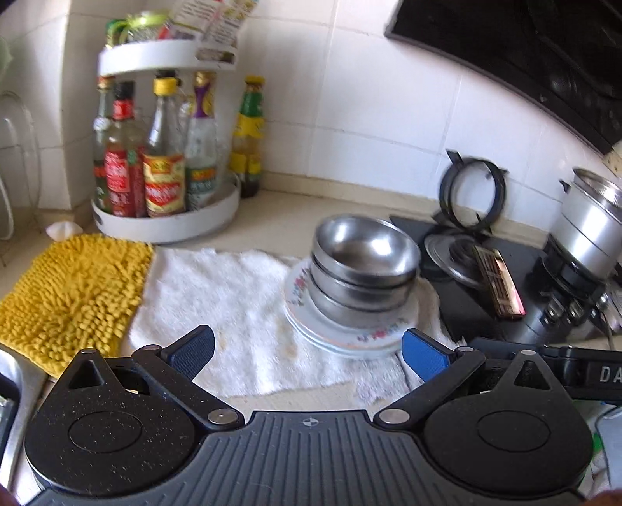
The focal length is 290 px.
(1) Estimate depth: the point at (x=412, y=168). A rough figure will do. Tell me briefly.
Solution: Depth: 0.68 m.
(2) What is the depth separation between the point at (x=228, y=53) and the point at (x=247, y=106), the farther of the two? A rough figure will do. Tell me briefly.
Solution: 0.16 m, approximately.
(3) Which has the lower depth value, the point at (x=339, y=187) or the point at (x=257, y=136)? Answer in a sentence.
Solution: It looks like the point at (x=257, y=136) is nearer.
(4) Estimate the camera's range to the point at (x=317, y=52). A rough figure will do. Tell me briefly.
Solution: Approximately 0.51 m.
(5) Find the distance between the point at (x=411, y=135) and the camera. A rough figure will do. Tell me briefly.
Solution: Close to 0.62 m.
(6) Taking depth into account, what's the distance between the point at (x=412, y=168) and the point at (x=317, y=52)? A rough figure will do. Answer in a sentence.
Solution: I get 0.37 m.
